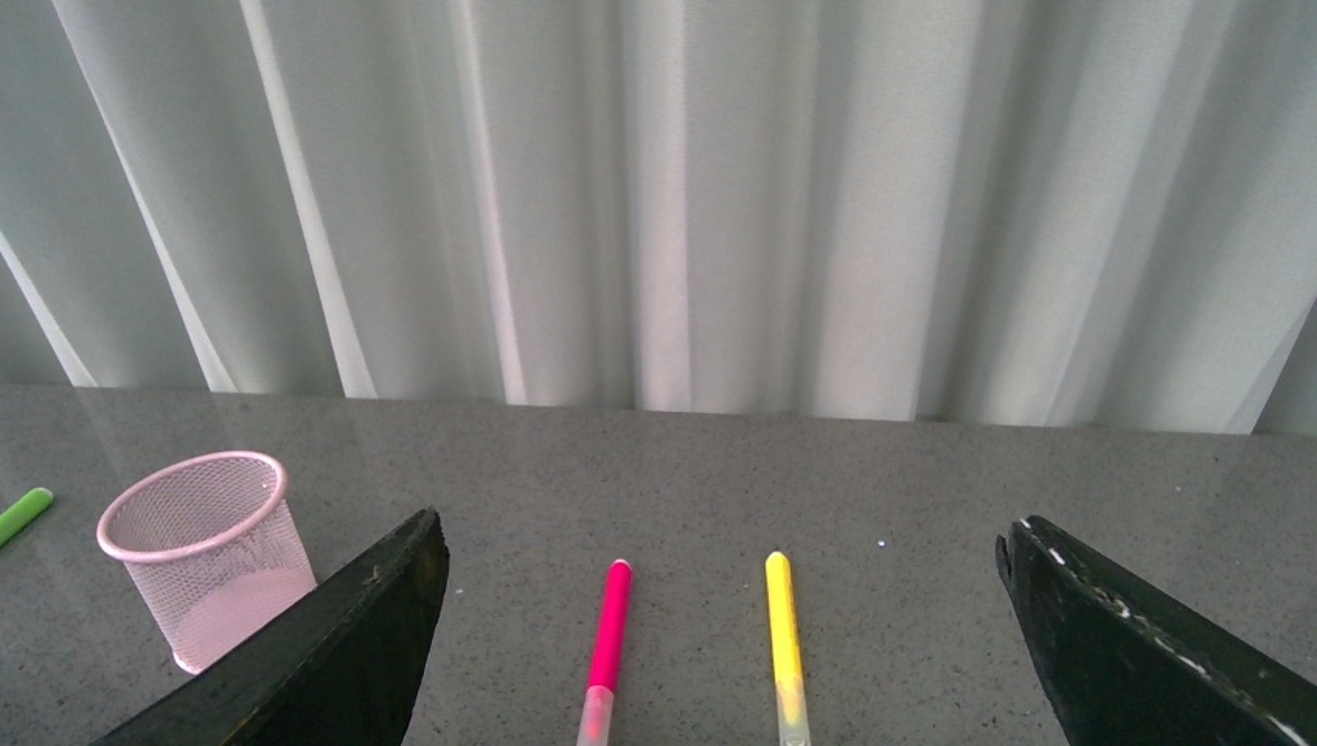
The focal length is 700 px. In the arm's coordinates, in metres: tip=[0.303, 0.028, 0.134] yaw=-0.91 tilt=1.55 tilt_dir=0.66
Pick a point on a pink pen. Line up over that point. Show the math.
Pink pen: at (597, 715)
Spot straight below the gripper: below the picture
Error right in the picture ≈ -0.053 m
Error up in the picture ≈ 0.114 m
Picture right, in the arm's axes = (cos(yaw), sin(yaw)) = (cos(-0.91), sin(-0.91)) = (0.614, -0.790)
Picture up, in the arm's axes = (-sin(yaw), cos(yaw)) = (0.790, 0.614)
Move = error right × picture right + error up × picture up = -0.053 × (0.614, -0.790) + 0.114 × (0.790, 0.614) = (0.058, 0.112) m
New position = tip + move = (0.303, 0.028) + (0.058, 0.112) = (0.361, 0.140) m
Distance to move = √(0.058² + 0.112²) = 0.126 m
Lined up before moving (within 0.02 m)? 0.126 ≥ 0.02, so no
